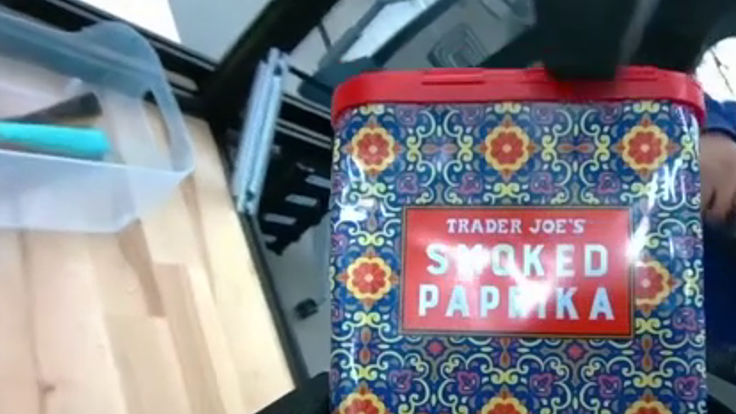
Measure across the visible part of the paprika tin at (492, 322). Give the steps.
True size ≈ 5.7 cm
Opposite edges: (333, 322), (703, 322)
Size in the image = 703 − 333 = 370 px
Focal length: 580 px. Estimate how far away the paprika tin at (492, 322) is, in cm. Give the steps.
Depth = focal length × true size ÷ size in the image = 580 × 5.7 ÷ 370 = 8.9 cm
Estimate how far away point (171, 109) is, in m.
0.418
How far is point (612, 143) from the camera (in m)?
0.091
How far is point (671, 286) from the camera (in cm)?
8.9
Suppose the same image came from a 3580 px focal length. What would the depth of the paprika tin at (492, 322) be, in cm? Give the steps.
Depth = focal length × true size ÷ size in the image = 3580 × 5.7 ÷ 370 = 55.2 cm
